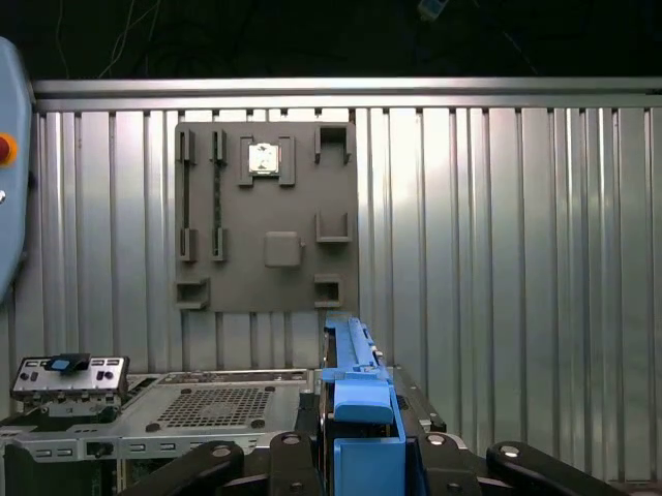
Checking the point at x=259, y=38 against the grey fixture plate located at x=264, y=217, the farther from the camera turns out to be the point at x=259, y=38.
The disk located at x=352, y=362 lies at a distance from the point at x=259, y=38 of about 1377 millimeters.
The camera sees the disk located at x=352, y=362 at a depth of 168 millimeters.
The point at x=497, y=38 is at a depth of 1330 millimeters.
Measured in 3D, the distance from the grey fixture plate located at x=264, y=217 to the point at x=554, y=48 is 1356 millimeters.
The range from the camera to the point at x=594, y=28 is 1341 millimeters.
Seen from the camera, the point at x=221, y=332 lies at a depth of 478 millimeters.
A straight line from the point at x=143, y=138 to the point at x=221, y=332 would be 243 millimeters long.
